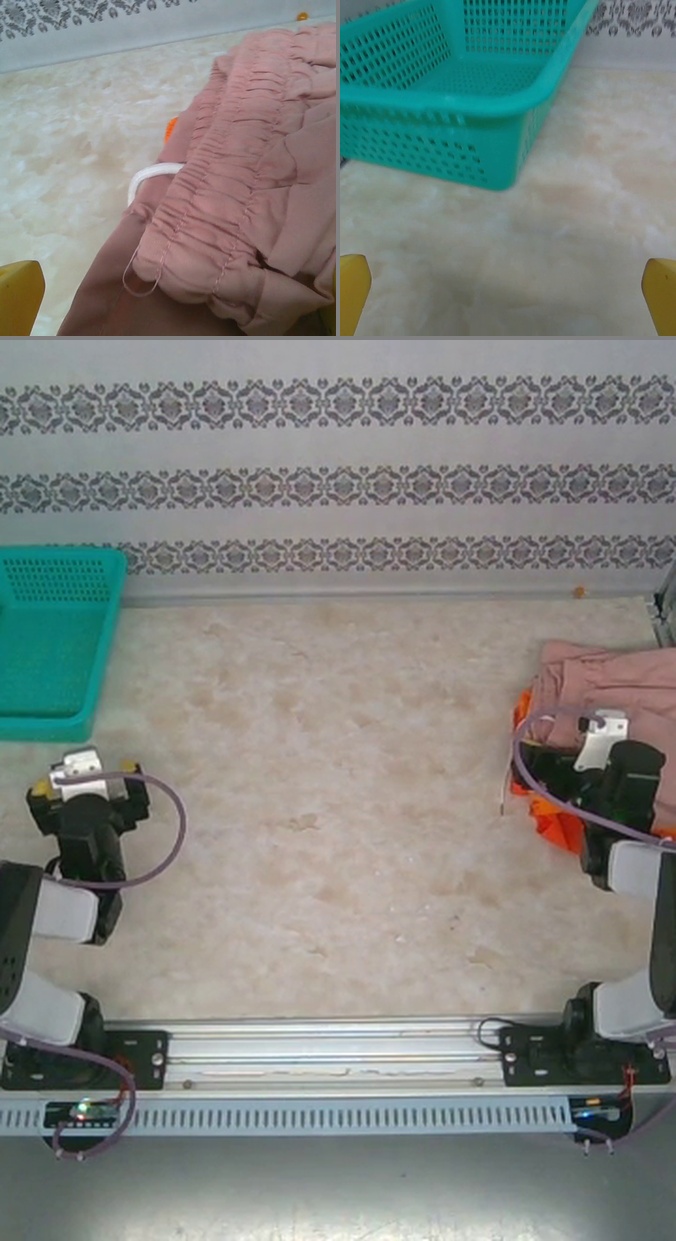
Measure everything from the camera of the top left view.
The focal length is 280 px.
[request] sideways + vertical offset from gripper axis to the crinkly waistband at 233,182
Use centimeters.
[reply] Right: 1.9 centimeters, up: 2.7 centimeters.
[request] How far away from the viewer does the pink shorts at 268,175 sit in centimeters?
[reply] 9.5 centimeters.
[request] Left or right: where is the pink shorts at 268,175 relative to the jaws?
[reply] Right.
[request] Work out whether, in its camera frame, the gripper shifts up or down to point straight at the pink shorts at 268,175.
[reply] Up.
